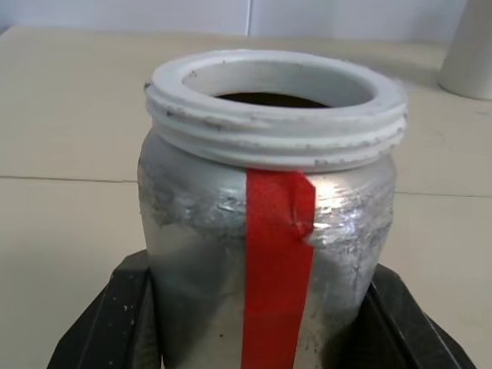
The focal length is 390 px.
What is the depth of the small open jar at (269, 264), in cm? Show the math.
Real size ≈ 3.8 cm
Edge pixels: (149, 253), (371, 275)
Size in the image = √((371 - 149)² + (275 - 253)²) = 223 px
Distance = focal length · real size / size in the image = 390 · 3.8 / 223 = 6.6 cm
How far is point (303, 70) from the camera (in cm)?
7.4
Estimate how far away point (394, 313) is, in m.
0.065
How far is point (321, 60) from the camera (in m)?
0.074
